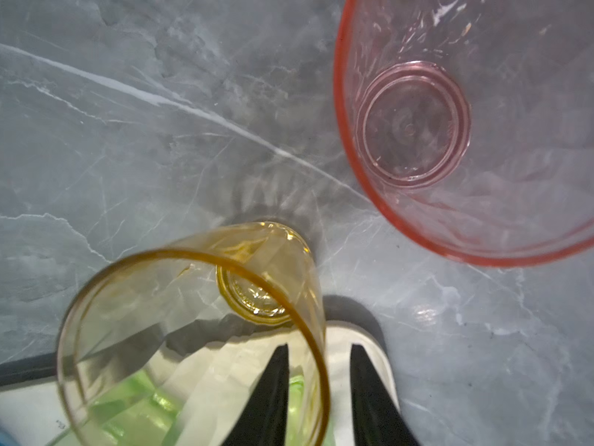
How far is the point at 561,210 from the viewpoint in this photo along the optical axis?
5.23 inches

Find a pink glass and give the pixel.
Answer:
(413, 123)

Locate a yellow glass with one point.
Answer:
(192, 309)

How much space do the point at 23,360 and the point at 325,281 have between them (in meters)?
0.233

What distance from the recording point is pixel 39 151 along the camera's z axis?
0.565 ft

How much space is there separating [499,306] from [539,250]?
0.129 ft

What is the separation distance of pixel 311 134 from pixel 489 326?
159 mm

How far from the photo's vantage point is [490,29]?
0.399ft

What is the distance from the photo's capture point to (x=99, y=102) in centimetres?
16.0

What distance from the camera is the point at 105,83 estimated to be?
0.517ft

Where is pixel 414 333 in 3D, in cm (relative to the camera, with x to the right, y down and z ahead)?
(7.7, 6.7, 16.0)

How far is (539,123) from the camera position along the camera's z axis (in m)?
0.126

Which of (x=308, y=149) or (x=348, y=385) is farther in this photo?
(x=348, y=385)

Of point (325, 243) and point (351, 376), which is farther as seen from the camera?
point (325, 243)

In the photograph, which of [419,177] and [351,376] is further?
[419,177]

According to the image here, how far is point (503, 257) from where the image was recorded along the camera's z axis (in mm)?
142

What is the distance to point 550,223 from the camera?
135mm

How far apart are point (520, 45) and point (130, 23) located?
0.710 ft

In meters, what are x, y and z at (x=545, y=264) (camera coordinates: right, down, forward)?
(0.150, 0.024, 0.139)
